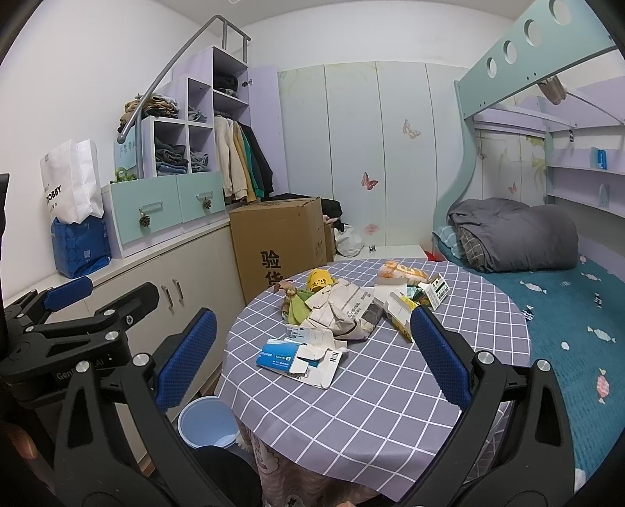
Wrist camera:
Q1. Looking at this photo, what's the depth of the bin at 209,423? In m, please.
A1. 0.670 m

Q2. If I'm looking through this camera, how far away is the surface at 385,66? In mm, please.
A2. 1432 mm

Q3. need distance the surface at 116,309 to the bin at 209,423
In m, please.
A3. 0.942 m

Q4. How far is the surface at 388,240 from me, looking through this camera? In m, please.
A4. 1.808 m

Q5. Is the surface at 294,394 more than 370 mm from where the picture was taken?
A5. no

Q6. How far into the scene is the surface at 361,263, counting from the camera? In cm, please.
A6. 68.1 cm

